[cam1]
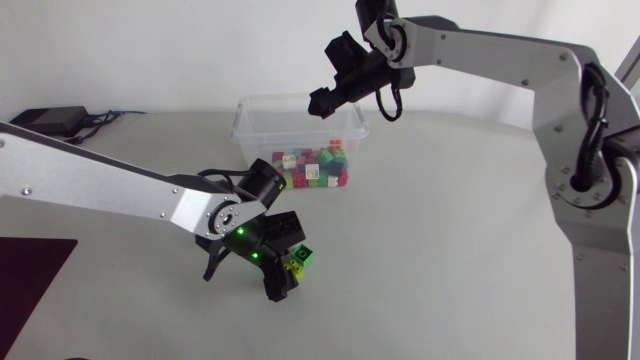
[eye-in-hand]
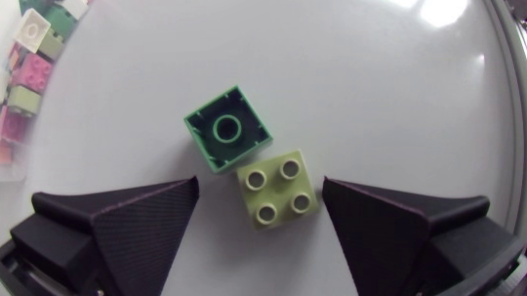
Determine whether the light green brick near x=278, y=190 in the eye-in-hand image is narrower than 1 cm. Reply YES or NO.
NO
